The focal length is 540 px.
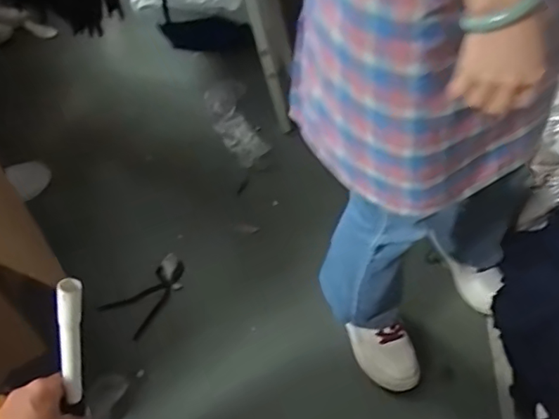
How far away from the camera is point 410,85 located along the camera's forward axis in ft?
1.820

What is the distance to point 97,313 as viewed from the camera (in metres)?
1.022

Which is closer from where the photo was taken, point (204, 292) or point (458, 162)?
point (458, 162)

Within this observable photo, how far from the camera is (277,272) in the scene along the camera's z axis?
1057 millimetres

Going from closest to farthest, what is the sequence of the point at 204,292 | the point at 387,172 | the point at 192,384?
the point at 387,172 < the point at 192,384 < the point at 204,292

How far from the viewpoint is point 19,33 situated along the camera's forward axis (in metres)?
1.434

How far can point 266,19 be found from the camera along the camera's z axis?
134.5 cm

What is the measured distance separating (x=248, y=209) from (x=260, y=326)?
10.75 inches

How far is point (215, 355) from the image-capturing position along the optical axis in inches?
38.35

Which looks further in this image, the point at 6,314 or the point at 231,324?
the point at 231,324

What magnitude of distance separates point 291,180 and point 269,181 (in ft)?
0.181

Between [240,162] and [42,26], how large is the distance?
2.207 feet

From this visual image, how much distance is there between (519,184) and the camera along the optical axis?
78.5 centimetres

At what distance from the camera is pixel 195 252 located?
1145 millimetres

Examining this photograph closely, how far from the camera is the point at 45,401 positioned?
0.466 meters

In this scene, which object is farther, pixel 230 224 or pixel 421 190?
pixel 230 224

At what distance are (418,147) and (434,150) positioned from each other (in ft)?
0.092

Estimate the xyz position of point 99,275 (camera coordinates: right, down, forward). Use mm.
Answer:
(-361, 132, 1090)

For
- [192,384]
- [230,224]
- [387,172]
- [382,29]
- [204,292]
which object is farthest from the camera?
[230,224]

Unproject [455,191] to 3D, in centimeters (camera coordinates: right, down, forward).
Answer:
(22.4, -2.3, 69.4)

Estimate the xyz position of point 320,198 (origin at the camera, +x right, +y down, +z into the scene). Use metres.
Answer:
(0.083, -0.022, 1.102)

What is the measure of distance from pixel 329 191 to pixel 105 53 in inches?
32.26

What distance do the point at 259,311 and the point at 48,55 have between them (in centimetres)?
98.2
